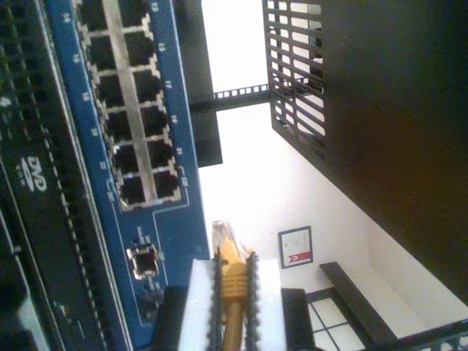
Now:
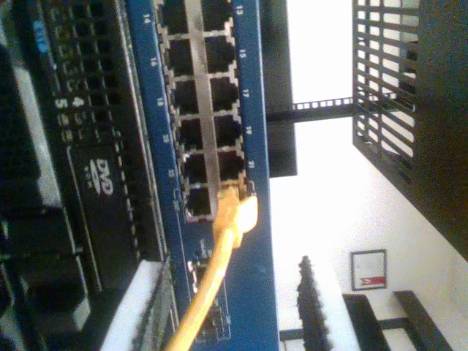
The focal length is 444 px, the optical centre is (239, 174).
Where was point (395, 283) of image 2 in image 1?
[320, 256]
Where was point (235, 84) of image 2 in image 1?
[157, 76]
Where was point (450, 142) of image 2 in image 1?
[355, 119]
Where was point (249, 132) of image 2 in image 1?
[175, 121]
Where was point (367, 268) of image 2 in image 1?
[294, 246]
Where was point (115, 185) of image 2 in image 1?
[48, 181]
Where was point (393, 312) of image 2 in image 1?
[320, 284]
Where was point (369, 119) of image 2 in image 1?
[285, 103]
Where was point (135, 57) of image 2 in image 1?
[58, 54]
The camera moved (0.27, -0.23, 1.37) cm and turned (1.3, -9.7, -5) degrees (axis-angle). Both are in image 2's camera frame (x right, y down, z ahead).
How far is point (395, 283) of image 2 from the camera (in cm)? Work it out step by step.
In image 1: (320, 256)
Lens distortion: small
Without the rotation = (320, 256) rotated by (-1.3, 9.7, 5) degrees = (393, 281)
Disparity in x = 393 - 395 = -2 px, too small to triangulate
Estimated depth ≈ 310.4 cm
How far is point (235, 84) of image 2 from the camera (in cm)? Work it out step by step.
In image 1: (157, 76)
Lens distortion: small
Without the rotation = (157, 76) rotated by (-1.3, 9.7, 5) degrees = (241, 85)
Disparity in x = 241 - 235 = 6 px, too small to triangulate
Estimated depth ≈ 15.9 cm
